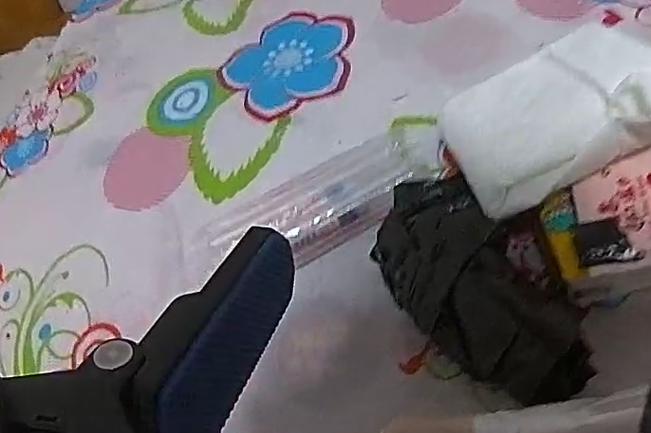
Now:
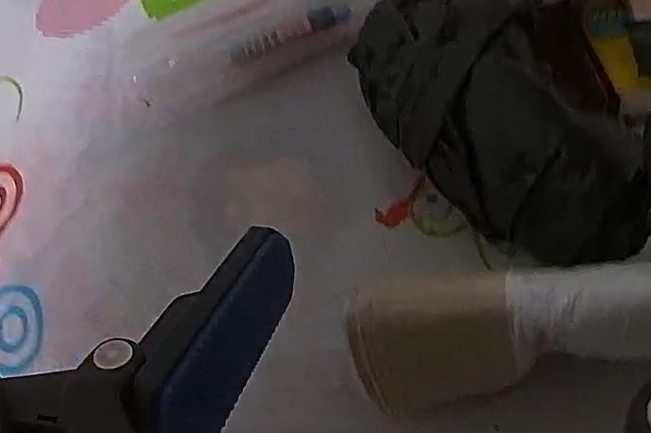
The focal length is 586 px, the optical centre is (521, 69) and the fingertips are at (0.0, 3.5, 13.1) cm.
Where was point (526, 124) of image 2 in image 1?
[495, 313]
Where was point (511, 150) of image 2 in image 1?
[488, 329]
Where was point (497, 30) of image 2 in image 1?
[472, 254]
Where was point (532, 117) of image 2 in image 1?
[499, 309]
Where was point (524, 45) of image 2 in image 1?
[492, 260]
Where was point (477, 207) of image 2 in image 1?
[468, 363]
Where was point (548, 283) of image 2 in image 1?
[501, 422]
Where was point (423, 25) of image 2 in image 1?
[422, 238]
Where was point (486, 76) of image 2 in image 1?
[466, 283]
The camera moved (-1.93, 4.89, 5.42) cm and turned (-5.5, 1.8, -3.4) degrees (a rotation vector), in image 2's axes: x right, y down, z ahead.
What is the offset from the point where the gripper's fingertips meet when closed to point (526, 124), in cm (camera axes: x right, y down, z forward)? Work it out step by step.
Match in image 1: (495, 313)
Lens distortion: too large to triangulate
Depth by eye ≈ 12.5 cm
Right of the camera = (x - centre x) * depth / focal length = (526 - 521) * 12.5 / 586 = 0.1 cm
Down from the camera = (y - centre y) * depth / focal length = (124 - 69) * 12.5 / 586 = 1.2 cm
Offset = (right, down, depth) - fingertips = (0.1, 1.2, 12.5) - (0.0, 3.5, 13.1) = (0.1, -2.3, -0.6) cm
Would the fingertips close on that exact spot? no
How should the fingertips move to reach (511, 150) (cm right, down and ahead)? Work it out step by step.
Match in image 1: (488, 329)
Lens distortion: too large to triangulate
Depth by eye ≈ 12.5 cm
Right of the camera = (x - centre x) * depth / focal length = (511 - 521) * 12.5 / 586 = -0.2 cm
Down from the camera = (y - centre y) * depth / focal length = (150 - 69) * 12.5 / 586 = 1.7 cm
Offset = (right, down, depth) - fingertips = (-0.2, 1.7, 12.5) - (0.0, 3.5, 13.1) = (-0.2, -1.8, -0.6) cm
Would the fingertips close on that exact spot? no
